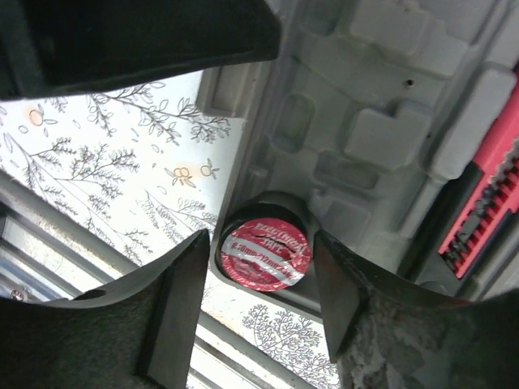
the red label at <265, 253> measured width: 4.0 centimeters
